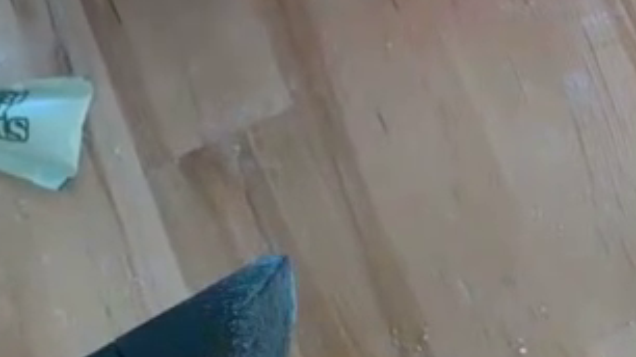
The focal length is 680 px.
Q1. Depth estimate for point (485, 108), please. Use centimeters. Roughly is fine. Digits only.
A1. 17

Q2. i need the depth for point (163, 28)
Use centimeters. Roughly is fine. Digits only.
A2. 20

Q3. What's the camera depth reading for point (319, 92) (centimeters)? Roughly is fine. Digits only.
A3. 18

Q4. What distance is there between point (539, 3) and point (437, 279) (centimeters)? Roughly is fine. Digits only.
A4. 8

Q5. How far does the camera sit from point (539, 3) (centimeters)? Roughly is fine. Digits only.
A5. 18

